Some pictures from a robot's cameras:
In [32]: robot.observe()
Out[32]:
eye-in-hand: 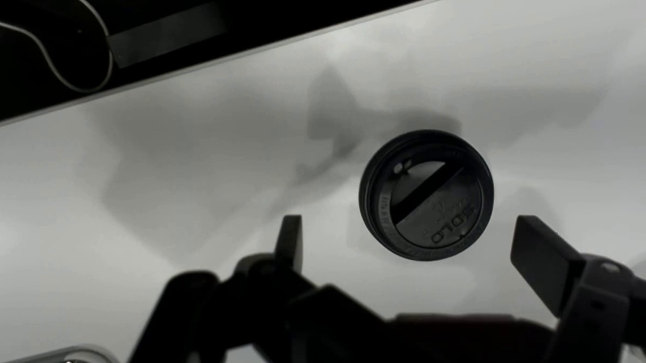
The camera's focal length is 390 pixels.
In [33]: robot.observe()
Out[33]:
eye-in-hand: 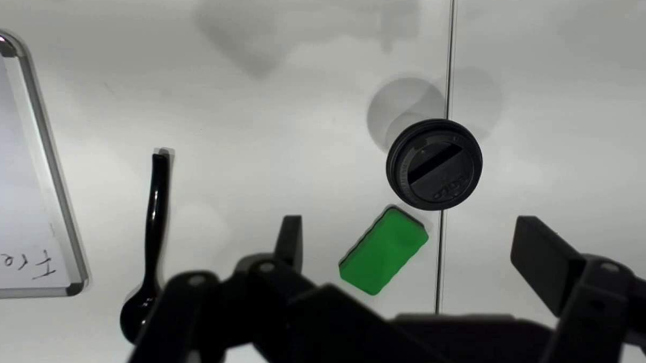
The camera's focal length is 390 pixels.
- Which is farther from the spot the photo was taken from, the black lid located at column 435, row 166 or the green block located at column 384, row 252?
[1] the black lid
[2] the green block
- 2
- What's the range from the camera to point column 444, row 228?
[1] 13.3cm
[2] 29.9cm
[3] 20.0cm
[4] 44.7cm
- 4
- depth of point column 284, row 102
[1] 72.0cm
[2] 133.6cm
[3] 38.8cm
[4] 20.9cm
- 3
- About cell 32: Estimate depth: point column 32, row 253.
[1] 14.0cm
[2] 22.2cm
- 2
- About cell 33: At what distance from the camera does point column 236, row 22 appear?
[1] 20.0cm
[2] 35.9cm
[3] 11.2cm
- 2
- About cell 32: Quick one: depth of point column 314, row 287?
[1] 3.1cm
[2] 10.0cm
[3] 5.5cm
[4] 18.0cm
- 2
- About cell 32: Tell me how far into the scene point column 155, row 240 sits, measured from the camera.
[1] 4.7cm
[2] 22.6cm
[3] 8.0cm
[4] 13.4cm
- 2
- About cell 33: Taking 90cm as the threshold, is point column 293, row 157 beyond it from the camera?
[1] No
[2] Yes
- 1
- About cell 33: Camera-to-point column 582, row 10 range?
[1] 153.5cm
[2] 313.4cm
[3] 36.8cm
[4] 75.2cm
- 3
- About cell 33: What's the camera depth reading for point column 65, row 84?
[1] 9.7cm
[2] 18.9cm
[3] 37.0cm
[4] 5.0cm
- 3
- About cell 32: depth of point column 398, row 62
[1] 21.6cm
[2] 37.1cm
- 1
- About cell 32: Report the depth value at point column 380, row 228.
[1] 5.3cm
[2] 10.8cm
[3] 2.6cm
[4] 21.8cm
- 4
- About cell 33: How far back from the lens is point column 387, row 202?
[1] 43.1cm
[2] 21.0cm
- 1
